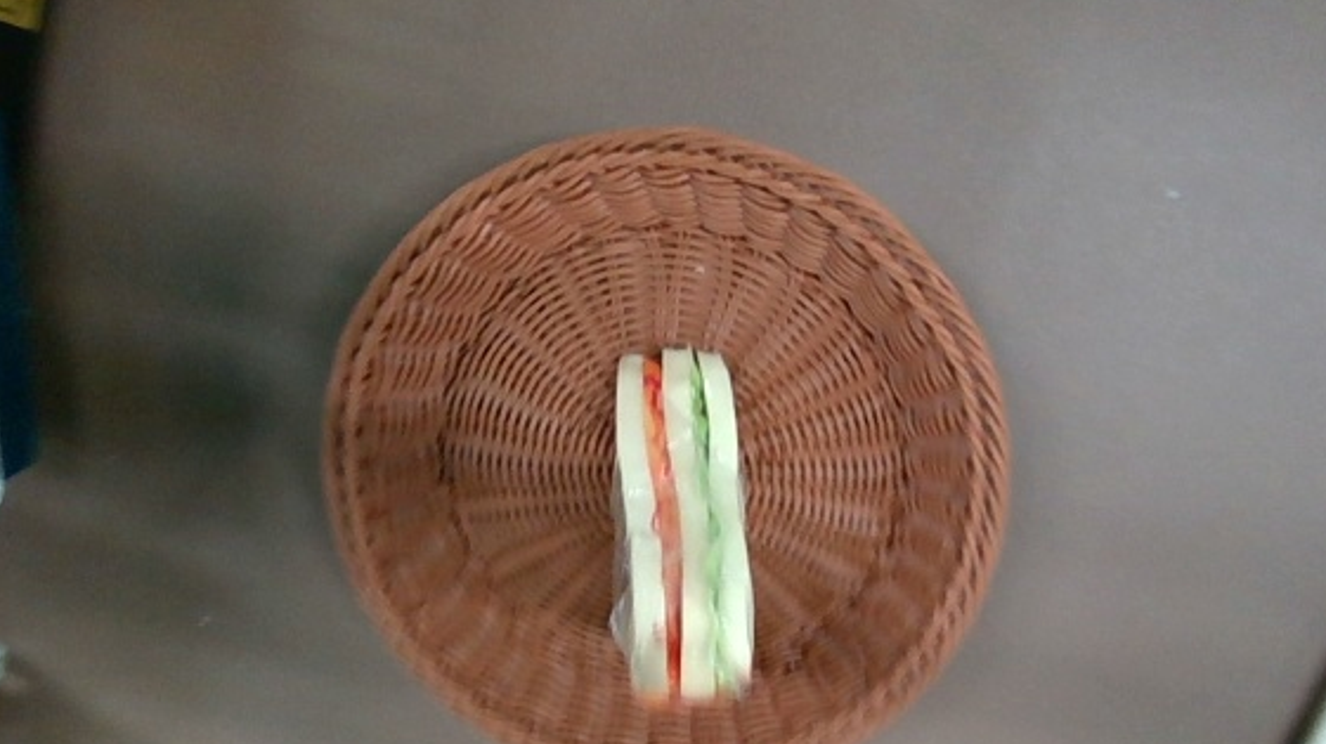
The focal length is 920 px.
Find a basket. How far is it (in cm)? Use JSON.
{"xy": [455, 452], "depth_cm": 43.9}
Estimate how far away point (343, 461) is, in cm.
39.9
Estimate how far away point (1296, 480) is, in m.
0.440
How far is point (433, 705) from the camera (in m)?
0.486
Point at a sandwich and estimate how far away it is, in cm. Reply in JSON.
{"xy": [684, 530], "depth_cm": 36.5}
